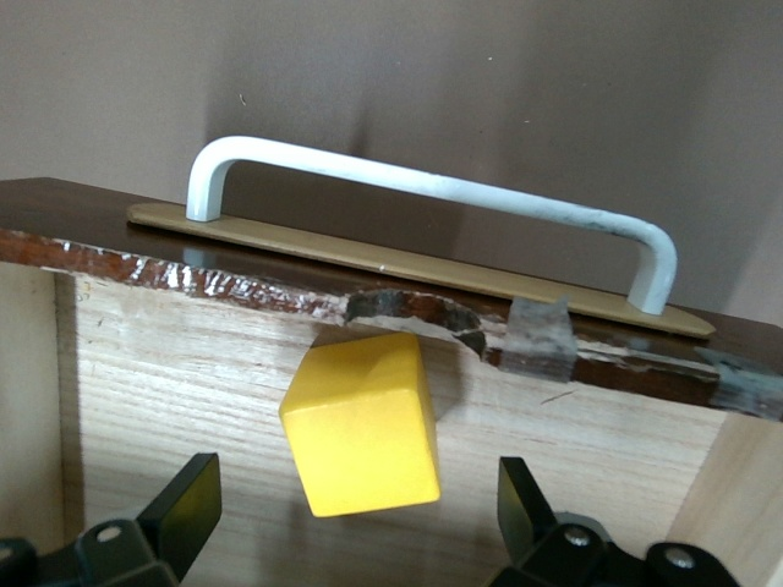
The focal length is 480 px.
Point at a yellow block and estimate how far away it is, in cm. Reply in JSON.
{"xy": [357, 416], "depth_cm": 16.1}
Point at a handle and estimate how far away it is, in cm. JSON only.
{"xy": [656, 272], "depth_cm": 15.9}
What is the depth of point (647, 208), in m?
0.30
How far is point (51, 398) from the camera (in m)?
0.21
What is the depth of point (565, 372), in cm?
13.3
